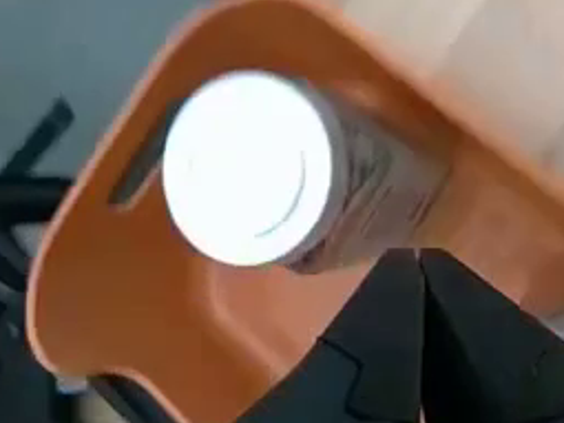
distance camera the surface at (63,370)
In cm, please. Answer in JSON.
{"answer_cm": 23.9}
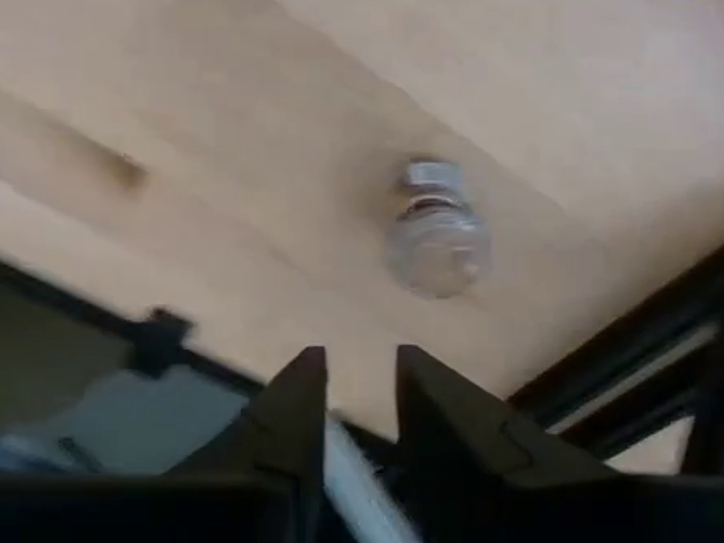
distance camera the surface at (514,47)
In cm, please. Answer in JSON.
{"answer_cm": 21.3}
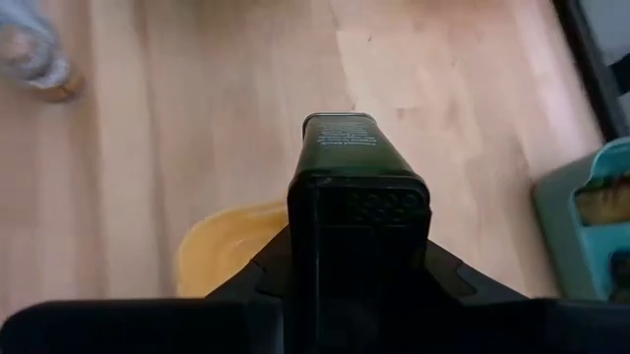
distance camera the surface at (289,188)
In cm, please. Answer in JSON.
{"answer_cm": 7.2}
